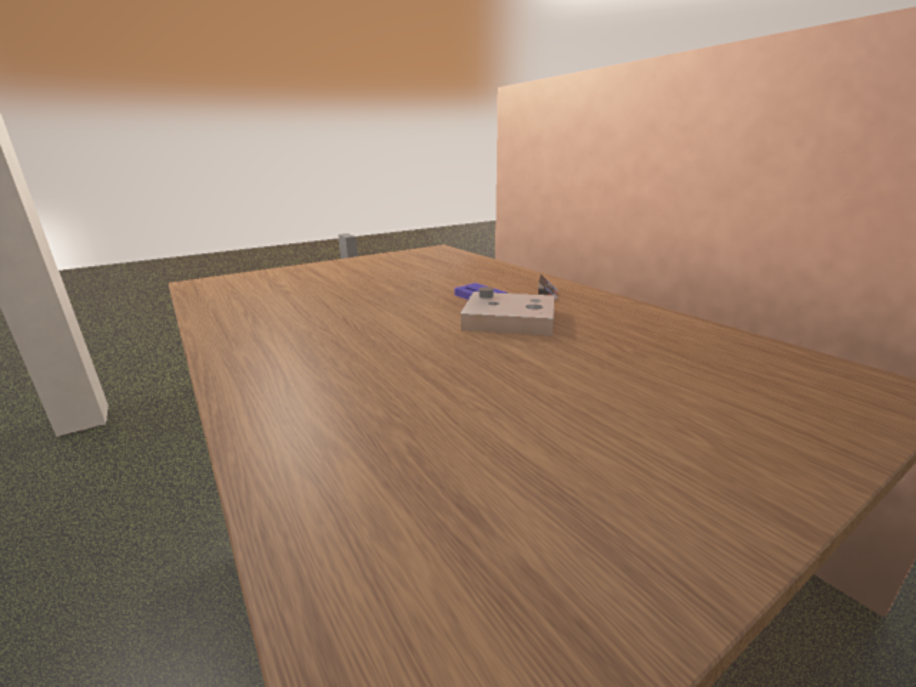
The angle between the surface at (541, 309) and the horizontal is 4°.
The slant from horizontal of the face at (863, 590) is 90°.
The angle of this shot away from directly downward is 67°.
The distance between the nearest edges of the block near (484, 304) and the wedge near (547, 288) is 7.7 centimetres.
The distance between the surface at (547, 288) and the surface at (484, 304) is 20.8 centimetres.
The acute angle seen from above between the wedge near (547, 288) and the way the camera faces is 13°.
